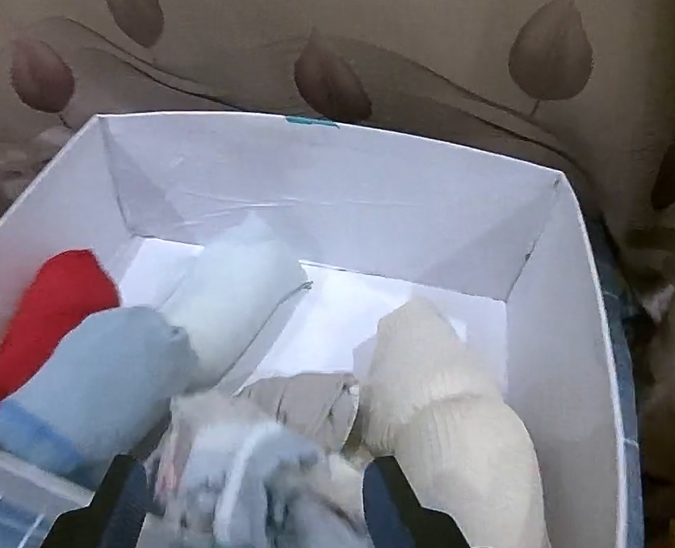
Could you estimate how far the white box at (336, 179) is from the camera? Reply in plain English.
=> Depth: 298 millimetres.
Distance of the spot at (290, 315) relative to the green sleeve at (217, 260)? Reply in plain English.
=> I can't tell, because I don't see any green sleeve.
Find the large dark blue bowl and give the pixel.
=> The camera can't see the large dark blue bowl from here.
